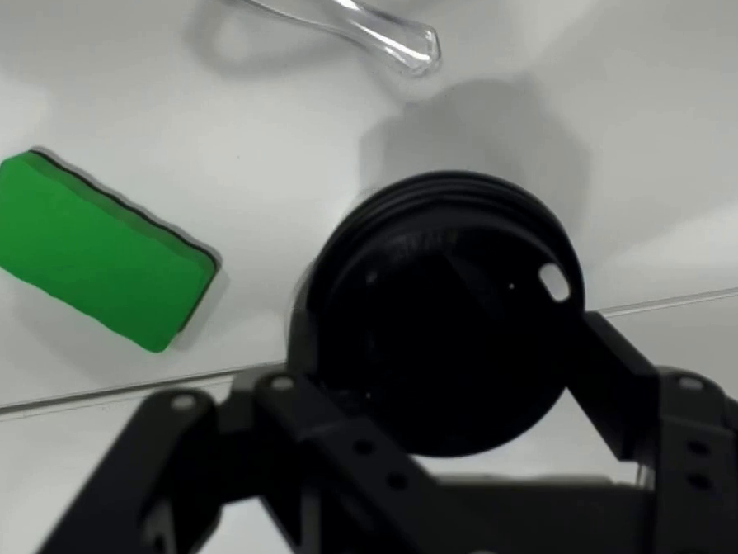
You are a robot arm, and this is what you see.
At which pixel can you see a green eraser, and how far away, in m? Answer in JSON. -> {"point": [96, 249], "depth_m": 0.276}
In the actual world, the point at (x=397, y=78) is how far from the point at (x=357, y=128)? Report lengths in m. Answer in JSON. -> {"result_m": 0.027}
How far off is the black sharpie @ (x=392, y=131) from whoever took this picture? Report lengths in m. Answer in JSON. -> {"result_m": null}
